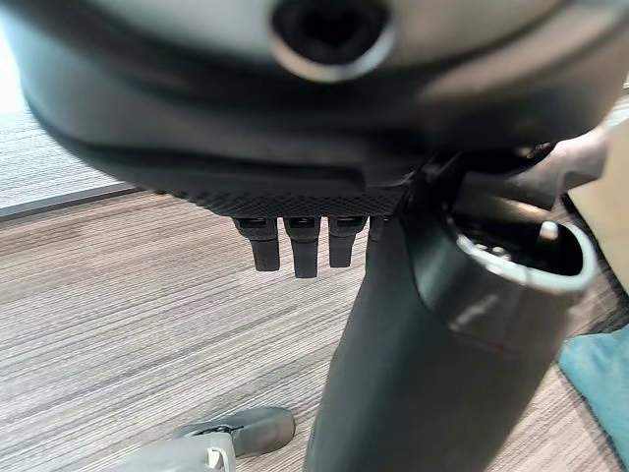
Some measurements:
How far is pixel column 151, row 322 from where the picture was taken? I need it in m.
0.481m.
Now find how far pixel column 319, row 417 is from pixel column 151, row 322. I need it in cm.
47.6cm.
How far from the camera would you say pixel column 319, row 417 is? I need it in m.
0.103m.
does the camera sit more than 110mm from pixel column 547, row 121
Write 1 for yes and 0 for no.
0
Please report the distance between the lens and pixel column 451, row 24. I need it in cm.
4.5cm.
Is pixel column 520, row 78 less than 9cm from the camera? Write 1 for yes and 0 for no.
1
